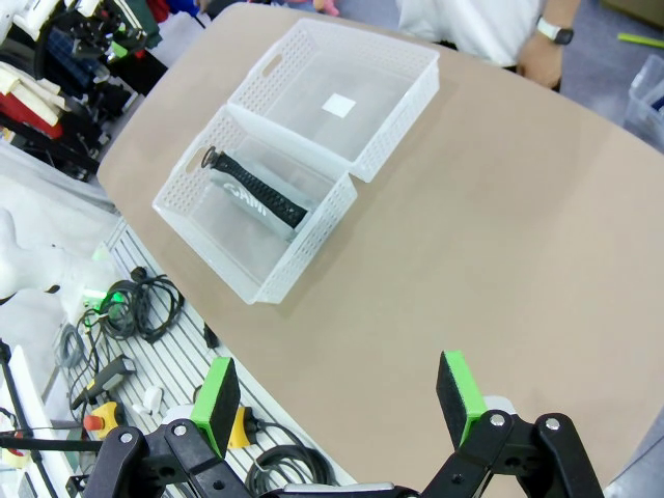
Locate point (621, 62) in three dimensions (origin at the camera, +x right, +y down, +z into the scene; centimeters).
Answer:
(139.4, -93.6, 124.9)

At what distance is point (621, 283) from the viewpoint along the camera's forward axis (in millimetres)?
361

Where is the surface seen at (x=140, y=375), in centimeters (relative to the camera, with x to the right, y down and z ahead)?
(-44.7, 27.5, 77.4)

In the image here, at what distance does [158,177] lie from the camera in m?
0.722

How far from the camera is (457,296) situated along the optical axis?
439mm

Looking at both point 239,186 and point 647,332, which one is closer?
point 647,332

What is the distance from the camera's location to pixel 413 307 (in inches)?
17.93

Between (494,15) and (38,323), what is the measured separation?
97.43 inches

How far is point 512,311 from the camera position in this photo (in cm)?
40.8

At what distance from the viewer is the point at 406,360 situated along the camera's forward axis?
17.37 inches

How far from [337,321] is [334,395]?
0.097m

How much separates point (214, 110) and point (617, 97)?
5.437 feet

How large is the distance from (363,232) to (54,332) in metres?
2.242

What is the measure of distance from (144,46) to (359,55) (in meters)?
0.391

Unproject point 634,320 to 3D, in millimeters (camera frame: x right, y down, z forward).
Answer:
(360, 75, 343)

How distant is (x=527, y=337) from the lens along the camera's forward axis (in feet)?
1.291

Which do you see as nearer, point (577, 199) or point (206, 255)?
point (577, 199)

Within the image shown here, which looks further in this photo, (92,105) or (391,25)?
(92,105)

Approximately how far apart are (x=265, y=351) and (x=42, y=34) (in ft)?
2.027

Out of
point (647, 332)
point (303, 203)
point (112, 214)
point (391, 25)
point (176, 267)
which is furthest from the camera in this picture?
point (112, 214)

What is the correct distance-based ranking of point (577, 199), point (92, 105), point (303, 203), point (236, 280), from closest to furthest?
point (577, 199) < point (236, 280) < point (303, 203) < point (92, 105)

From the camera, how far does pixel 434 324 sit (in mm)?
440

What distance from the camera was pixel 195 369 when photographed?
2.359 feet
